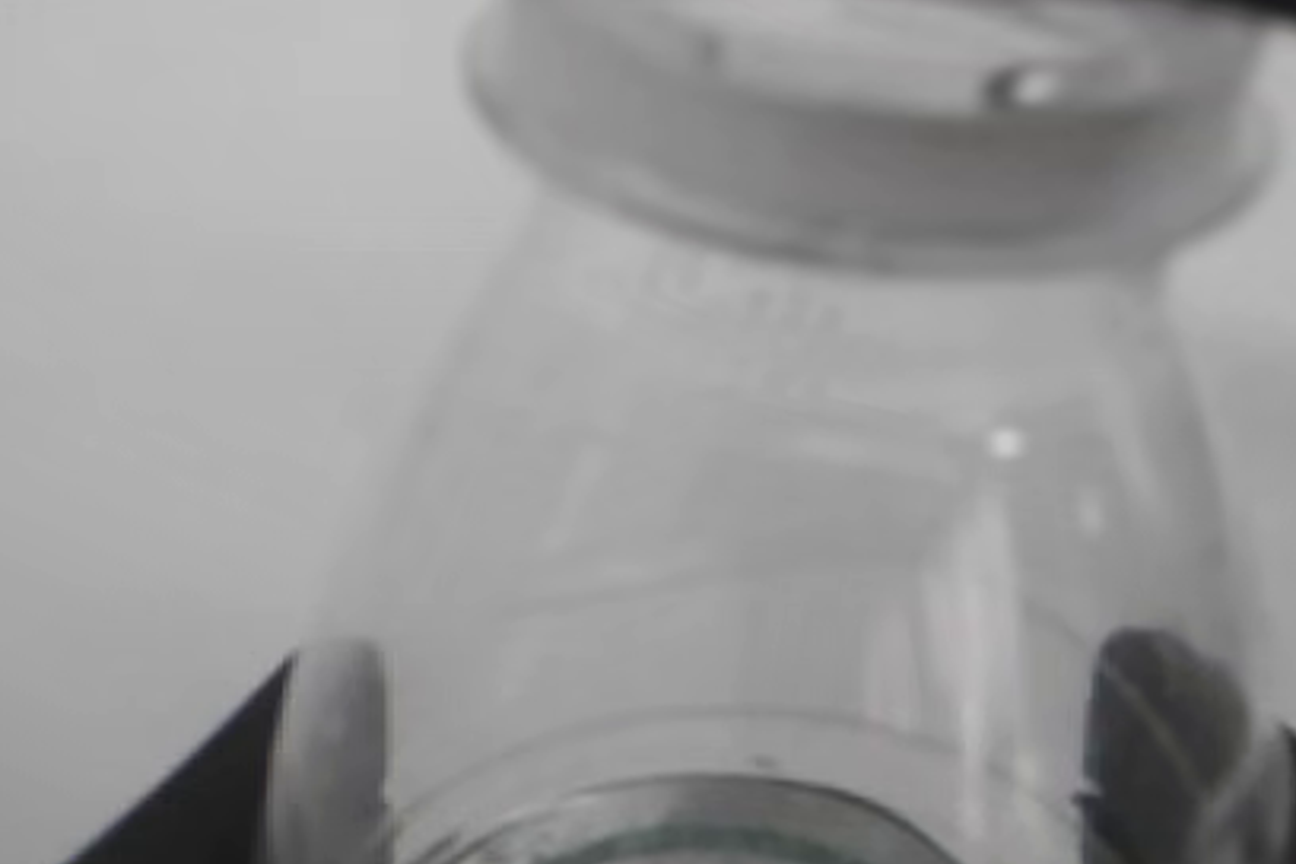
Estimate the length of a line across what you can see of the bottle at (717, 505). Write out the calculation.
Physical size ≈ 17.0 cm
Endpoints: (385, 505), (1221, 505)
Size in the image = 1221 − 385 = 836 px
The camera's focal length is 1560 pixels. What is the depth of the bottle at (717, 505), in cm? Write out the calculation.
Depth = focal length × physical size ÷ size in the image = 1560 × 17.0 ÷ 836 = 31.7 cm
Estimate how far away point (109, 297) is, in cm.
34.8
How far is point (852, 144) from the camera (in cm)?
43.6
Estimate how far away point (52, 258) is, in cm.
35.8
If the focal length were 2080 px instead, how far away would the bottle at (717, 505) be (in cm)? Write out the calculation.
Depth = focal length × physical size ÷ size in the image = 2080 × 17.0 ÷ 836 = 42.3 cm
